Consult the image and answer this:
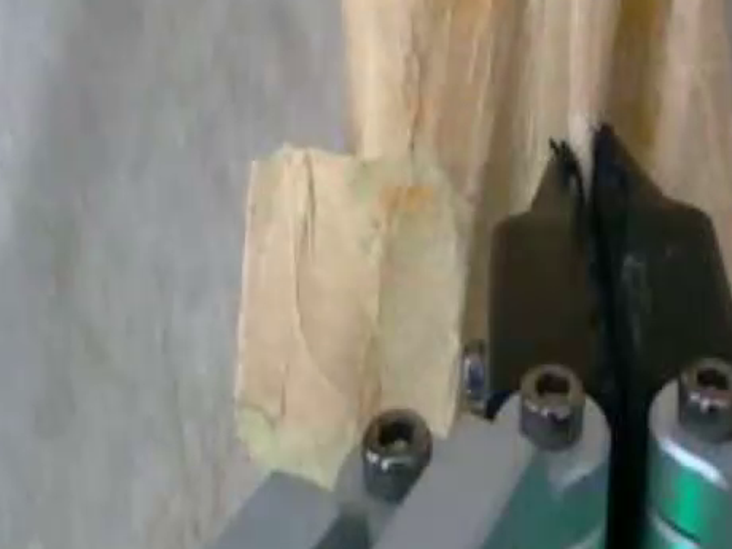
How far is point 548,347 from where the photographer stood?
0.100 metres

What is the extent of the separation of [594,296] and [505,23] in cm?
5.0

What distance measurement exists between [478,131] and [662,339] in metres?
0.054

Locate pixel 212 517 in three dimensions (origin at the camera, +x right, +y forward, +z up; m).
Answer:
(-0.053, 0.297, -0.065)

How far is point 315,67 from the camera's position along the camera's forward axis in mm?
290

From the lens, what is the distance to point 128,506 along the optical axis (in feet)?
1.049

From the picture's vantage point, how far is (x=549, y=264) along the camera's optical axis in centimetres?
11.1

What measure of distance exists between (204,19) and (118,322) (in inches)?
3.80

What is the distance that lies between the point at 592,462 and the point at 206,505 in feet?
0.760

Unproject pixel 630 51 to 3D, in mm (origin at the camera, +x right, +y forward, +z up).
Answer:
(49, 134, 31)

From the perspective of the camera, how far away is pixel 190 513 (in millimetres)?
303

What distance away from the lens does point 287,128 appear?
29.5 centimetres

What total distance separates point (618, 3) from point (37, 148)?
30.1cm

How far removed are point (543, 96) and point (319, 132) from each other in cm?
15.7

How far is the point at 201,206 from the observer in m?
0.313

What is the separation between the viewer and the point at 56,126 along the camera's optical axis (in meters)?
0.362

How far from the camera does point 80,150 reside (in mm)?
353

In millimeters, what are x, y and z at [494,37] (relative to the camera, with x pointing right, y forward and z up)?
(24, 140, 33)
